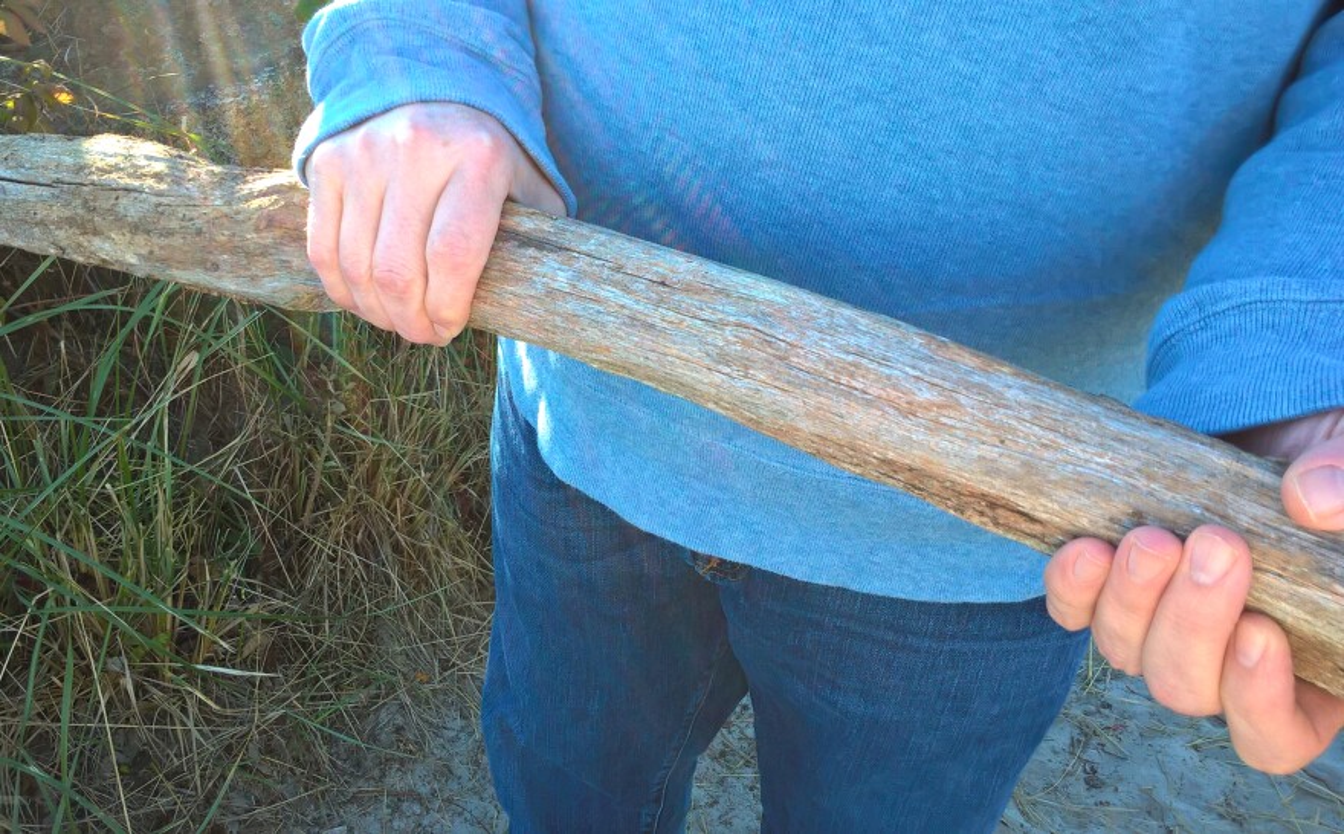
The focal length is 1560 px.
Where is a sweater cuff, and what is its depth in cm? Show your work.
Location: (417, 78)
Endpoints: (310, 63), (539, 109)
Span in the image = sqrt((539 - 310)^2 + (109 - 63)^2) = 234 px
Real span: about 10.5 cm
Distance = focal length * real span / span in the image = 1560 * 10.5 / 234 = 70.0 cm
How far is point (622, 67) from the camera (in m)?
0.738
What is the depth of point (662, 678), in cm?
90.8
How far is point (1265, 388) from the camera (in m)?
0.630
